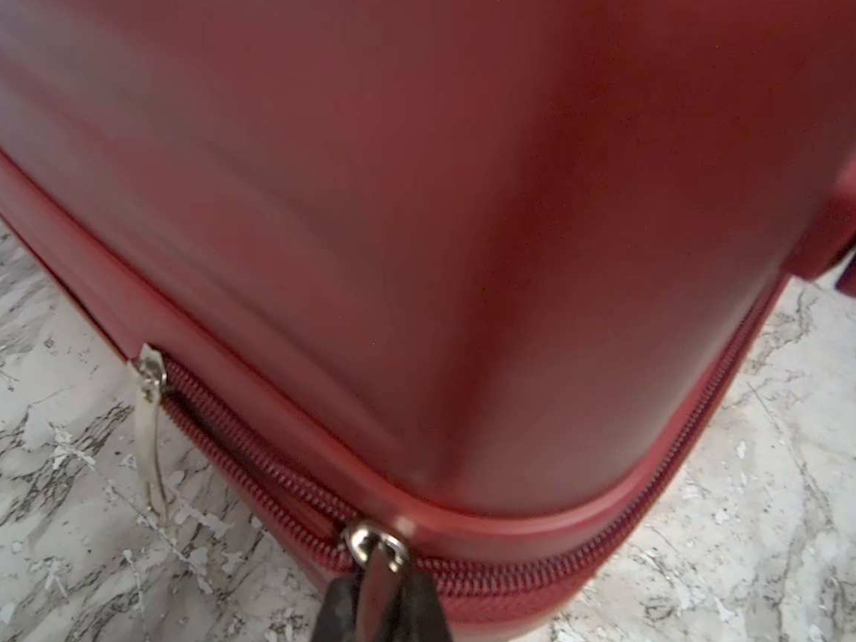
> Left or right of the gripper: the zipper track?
Left for the zipper track.
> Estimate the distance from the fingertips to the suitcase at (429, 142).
Around 8.0cm, I'd say.
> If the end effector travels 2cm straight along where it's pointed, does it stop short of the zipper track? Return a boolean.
true
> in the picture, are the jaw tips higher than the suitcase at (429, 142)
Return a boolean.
False.
